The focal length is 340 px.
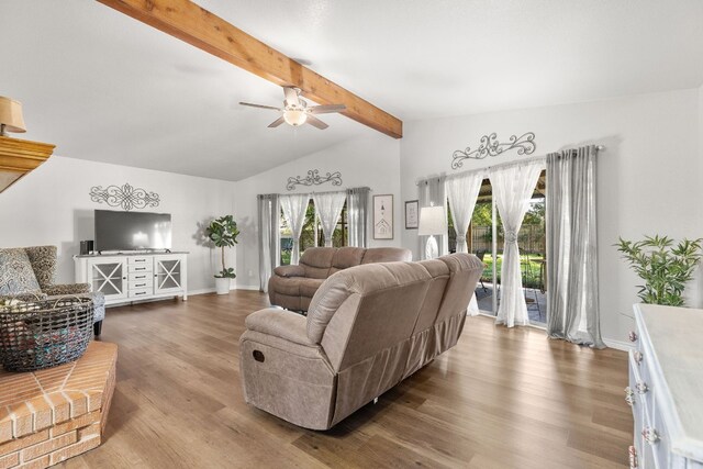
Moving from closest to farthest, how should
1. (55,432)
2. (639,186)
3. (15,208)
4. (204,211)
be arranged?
(55,432) < (639,186) < (15,208) < (204,211)

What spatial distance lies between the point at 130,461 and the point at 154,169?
5.63 metres

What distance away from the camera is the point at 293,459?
5.64 feet

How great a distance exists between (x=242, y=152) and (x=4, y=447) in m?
5.13

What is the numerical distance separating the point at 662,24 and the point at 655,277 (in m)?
1.99

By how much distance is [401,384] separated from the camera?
2604 mm

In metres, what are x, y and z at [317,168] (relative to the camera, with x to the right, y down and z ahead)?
(-0.67, -1.31, 6.69)

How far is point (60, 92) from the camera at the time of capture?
356cm

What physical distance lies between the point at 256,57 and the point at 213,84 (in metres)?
1.05

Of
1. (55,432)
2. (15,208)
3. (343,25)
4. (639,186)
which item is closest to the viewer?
(55,432)

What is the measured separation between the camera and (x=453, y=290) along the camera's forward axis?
2.64 meters

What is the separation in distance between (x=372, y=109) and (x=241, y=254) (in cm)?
457

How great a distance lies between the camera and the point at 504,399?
2.35 metres

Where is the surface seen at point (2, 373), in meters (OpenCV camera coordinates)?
(-2.13, 0.85, 2.05)

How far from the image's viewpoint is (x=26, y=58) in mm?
2979

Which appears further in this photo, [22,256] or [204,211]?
[204,211]

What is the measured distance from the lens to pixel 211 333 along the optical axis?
3.97 metres

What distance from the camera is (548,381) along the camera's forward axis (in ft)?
8.64

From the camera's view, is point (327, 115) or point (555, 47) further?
point (327, 115)

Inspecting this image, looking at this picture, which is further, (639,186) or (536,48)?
(639,186)

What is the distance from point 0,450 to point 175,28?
2.76 meters

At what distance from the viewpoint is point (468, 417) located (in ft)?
6.94

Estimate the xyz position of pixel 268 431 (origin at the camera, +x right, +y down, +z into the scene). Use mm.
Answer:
(-486, 1152, 1971)
